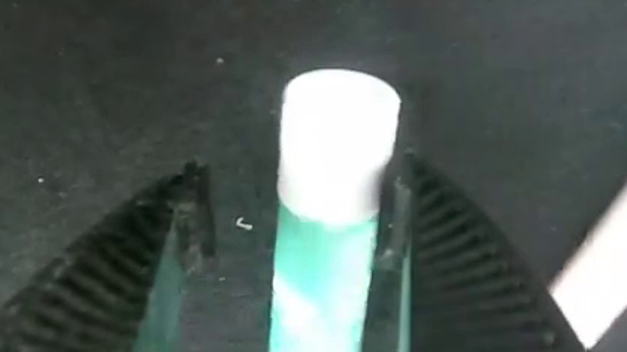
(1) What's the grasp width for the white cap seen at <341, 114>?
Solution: 2.1 cm
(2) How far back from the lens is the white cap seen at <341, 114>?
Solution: 12.5 cm
